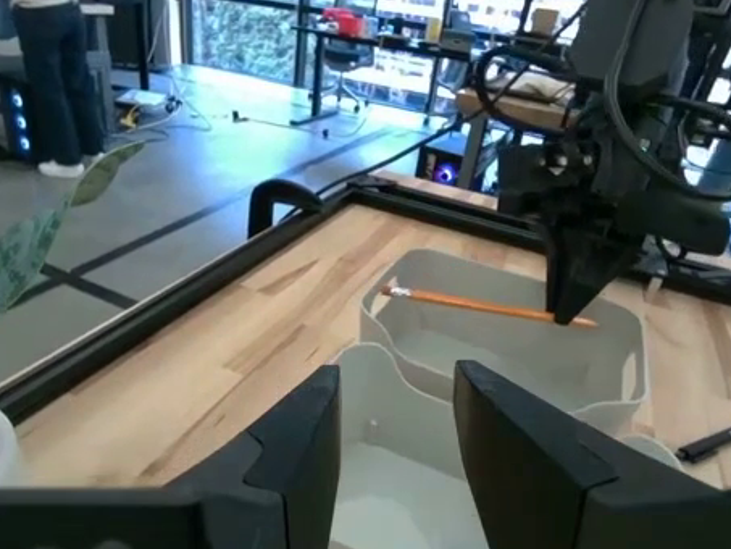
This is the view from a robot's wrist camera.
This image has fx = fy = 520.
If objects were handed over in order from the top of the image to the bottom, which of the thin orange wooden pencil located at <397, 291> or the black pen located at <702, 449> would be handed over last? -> The black pen
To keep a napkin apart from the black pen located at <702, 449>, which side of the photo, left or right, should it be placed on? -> Left
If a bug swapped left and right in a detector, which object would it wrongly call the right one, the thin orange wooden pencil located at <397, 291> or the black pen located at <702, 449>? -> The thin orange wooden pencil
